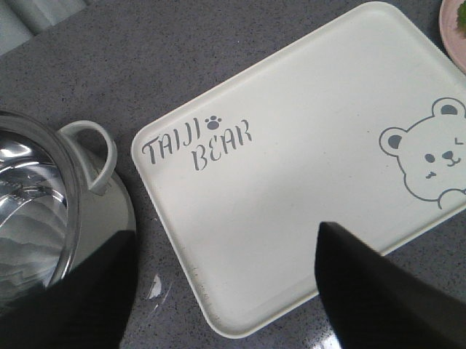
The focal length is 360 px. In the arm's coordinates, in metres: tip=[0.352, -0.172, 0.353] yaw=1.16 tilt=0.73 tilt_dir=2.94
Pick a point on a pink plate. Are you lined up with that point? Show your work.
Pink plate: at (453, 36)
Where the gripper would land if it went straight down: (266, 273)
Error right in the picture: about 0.223 m
Error up in the picture: about 0.259 m
Picture right, in the arm's axes = (cos(yaw), sin(yaw)) = (cos(1.16), sin(1.16)) = (0.399, 0.917)
Picture up, in the arm's axes = (-sin(yaw), cos(yaw)) = (-0.917, 0.399)
Move = error right * picture right + error up * picture up = 0.223 * (0.399, 0.917) + 0.259 * (-0.917, 0.399) = (-0.149, 0.308) m
Target = tip + move = (0.352, -0.172) + (-0.149, 0.308) = (0.203, 0.136) m
Distance to move = sqrt((-0.149)^2 + 0.308^2) = 0.342 m
Lined up (within 0.02 m)? 0.342 >= 0.02, so no
